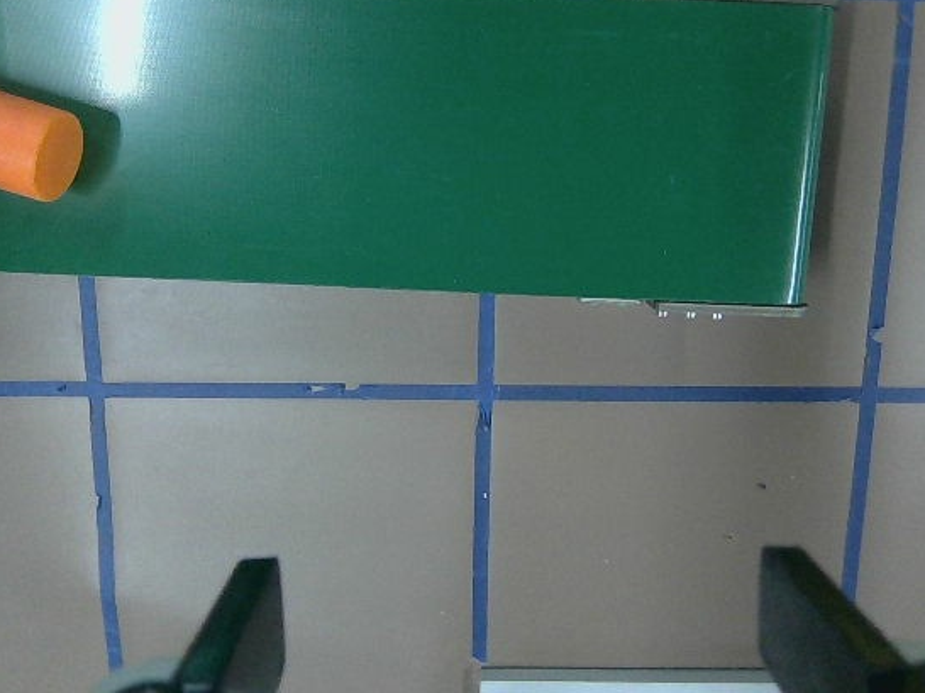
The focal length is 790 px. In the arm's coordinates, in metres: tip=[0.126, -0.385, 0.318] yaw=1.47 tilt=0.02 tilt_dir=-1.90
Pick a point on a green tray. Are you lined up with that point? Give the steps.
Green tray: pixel (587, 146)
Going straight down, the gripper lands at: (489, 324)
Gap right in the image ≈ 0.050 m
Gap up in the image ≈ 0.102 m
Image right, in the arm's axes = (cos(yaw), sin(yaw)) = (cos(1.47), sin(1.47)) = (0.101, 0.995)
Image up, in the arm's axes = (-sin(yaw), cos(yaw)) = (-0.995, 0.101)
Move = gap right * image right + gap up * image up = 0.050 * (0.101, 0.995) + 0.102 * (-0.995, 0.101) = (-0.096, 0.060) m
Target = tip + move = (0.126, -0.385) + (-0.096, 0.060) = (0.030, -0.325) m
Length of the move = sqrt((-0.096)^2 + 0.060^2) = 0.113 m
Lined up (within 0.02 m)? 0.113 >= 0.02, so no
